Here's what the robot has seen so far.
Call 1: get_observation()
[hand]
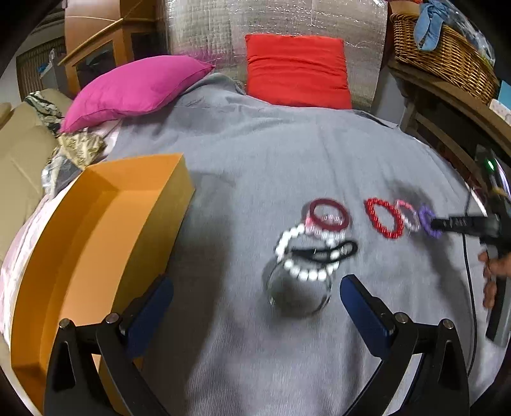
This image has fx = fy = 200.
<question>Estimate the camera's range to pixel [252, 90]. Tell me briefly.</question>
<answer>The range from the camera to pixel [252, 90] is 58.5 centimeters.</answer>
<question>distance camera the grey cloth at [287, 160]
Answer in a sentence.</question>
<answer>From the lens, the grey cloth at [287, 160] is about 30.4 centimeters away.</answer>
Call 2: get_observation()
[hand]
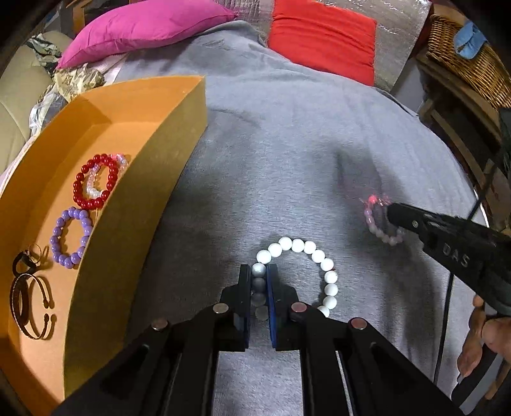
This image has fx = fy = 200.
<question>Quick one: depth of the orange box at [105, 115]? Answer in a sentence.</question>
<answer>Relative to the camera, the orange box at [105, 115] sits at a depth of 18.1 centimeters.</answer>
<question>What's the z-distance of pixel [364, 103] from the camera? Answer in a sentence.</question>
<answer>From the viewpoint of this photo, pixel [364, 103] is 30.3 centimeters away.</answer>
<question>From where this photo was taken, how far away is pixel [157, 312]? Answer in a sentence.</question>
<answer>From where the picture was taken, pixel [157, 312] is about 10.8 centimeters away.</answer>
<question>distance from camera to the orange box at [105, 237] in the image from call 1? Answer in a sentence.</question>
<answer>The distance from the camera to the orange box at [105, 237] in the image from call 1 comes out to 21.2 centimeters.</answer>
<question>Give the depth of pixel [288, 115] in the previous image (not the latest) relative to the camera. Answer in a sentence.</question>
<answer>Seen from the camera, pixel [288, 115] in the previous image (not the latest) lies at a depth of 43.9 centimeters.</answer>
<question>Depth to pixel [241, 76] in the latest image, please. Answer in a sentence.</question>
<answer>Seen from the camera, pixel [241, 76] in the latest image lies at a depth of 29.2 centimeters.</answer>
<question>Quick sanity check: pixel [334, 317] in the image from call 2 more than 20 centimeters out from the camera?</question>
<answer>No.</answer>
